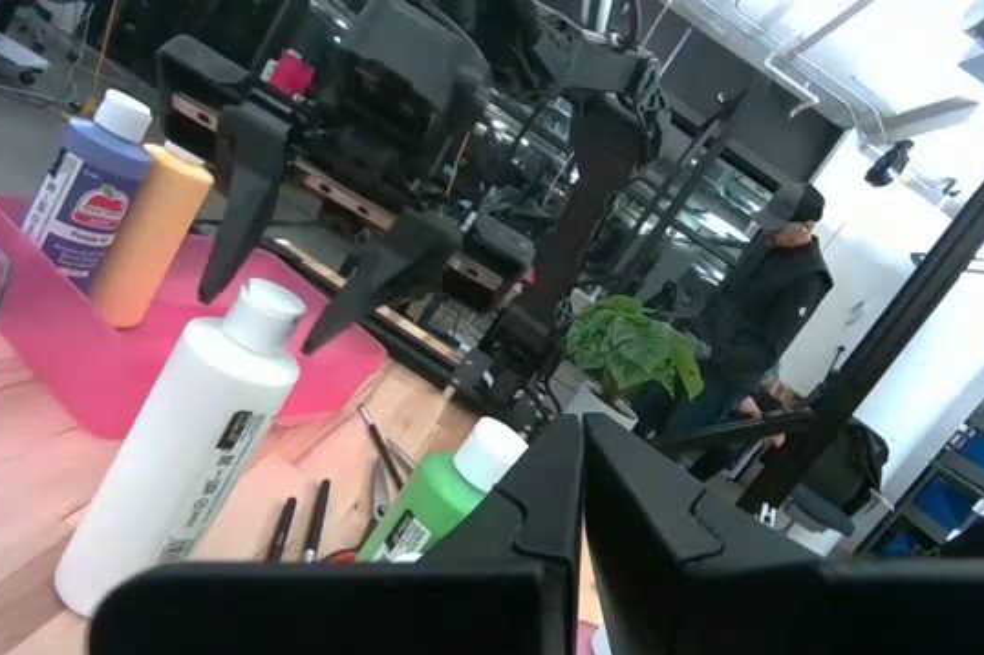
[request] If the camera were centred on the green bottle @ (454, 476) and should pan to centre the white bottle @ (227, 377), which pan direction would be an error, right or left?
[reply] right
[request] To push the green bottle @ (454, 476) toward the white bottle @ (227, 377), which side of the green bottle @ (454, 476) does my hand go on, left or right, from the camera's view?
[reply] right
[request] Scanning this photo from bottom to top, which do you reach first, the white bottle @ (227, 377) or the green bottle @ (454, 476)?
[reply] the green bottle
